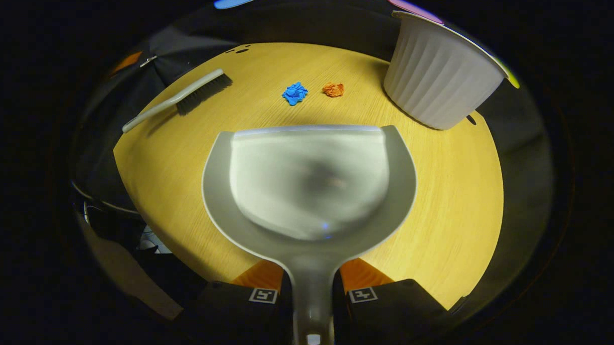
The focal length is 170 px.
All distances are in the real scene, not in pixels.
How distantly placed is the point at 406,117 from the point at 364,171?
0.602 feet

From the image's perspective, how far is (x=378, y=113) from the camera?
0.24 metres

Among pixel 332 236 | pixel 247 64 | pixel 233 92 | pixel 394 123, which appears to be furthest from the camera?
pixel 247 64

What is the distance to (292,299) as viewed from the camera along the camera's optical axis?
64 mm

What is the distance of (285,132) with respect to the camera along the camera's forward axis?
0.17m

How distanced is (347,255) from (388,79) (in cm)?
33.5

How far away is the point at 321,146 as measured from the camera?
0.17 meters

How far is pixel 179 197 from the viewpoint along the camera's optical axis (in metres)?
0.18

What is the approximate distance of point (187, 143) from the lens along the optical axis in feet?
0.74

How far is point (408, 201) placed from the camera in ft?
0.39

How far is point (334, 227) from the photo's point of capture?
0.485 feet

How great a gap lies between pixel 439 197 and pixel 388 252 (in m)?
0.12

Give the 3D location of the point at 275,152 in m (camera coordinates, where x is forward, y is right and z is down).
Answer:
(0.175, -0.035, -0.025)

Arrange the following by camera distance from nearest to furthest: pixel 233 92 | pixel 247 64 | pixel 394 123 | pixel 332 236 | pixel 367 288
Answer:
1. pixel 367 288
2. pixel 332 236
3. pixel 394 123
4. pixel 233 92
5. pixel 247 64

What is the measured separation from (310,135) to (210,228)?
7.05 inches

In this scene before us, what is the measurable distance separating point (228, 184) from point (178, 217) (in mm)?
117

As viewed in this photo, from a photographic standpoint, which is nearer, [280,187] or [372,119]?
[280,187]

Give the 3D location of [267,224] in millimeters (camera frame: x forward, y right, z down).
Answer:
(151, -40, 59)

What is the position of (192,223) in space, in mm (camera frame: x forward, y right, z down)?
(169, -158, 77)

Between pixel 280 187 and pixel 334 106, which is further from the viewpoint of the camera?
pixel 334 106

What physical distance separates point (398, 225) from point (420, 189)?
0.11 m

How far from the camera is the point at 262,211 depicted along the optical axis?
157mm
